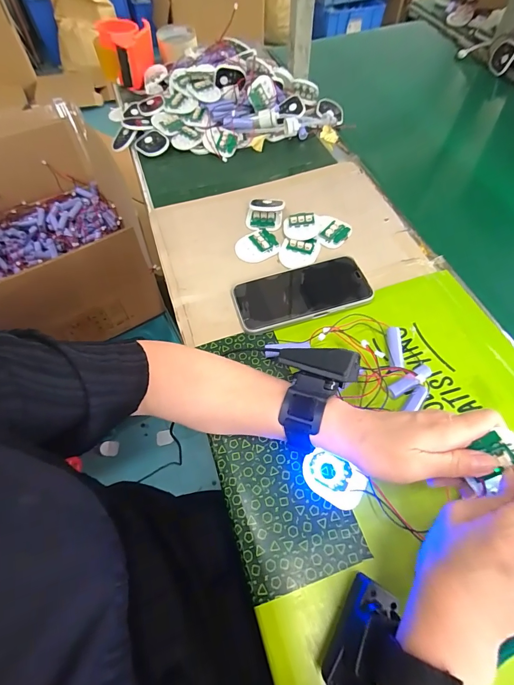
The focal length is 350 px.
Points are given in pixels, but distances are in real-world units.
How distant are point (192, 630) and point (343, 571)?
0.550 ft

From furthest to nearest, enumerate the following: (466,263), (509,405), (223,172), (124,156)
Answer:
(466,263) > (124,156) > (223,172) > (509,405)

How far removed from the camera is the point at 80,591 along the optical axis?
204 millimetres

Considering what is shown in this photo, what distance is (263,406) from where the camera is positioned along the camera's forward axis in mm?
302

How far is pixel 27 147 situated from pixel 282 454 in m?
0.82

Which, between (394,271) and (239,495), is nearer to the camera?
(239,495)

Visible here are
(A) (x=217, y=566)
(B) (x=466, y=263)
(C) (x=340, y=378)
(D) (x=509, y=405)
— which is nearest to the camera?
(C) (x=340, y=378)

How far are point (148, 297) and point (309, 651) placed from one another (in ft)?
1.95

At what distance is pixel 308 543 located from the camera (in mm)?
303

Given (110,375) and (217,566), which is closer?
(110,375)

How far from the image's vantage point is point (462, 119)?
0.87 metres

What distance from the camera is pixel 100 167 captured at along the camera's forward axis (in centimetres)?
90.4

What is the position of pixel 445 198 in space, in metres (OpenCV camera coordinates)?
(0.537, -0.410, 1.007)

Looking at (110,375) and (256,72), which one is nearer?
(110,375)

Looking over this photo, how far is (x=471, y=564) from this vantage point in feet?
0.67

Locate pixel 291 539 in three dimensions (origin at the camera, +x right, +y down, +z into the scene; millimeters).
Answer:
(30, 170, 304)

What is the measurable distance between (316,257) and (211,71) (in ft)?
1.40

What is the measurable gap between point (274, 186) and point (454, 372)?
38.0 centimetres

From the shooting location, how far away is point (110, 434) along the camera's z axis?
1124mm

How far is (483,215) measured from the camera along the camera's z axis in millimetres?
928

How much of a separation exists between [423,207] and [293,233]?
0.80 meters

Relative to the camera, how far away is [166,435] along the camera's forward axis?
1112 mm

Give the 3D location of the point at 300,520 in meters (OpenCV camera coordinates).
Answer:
(0.038, 0.157, 0.313)
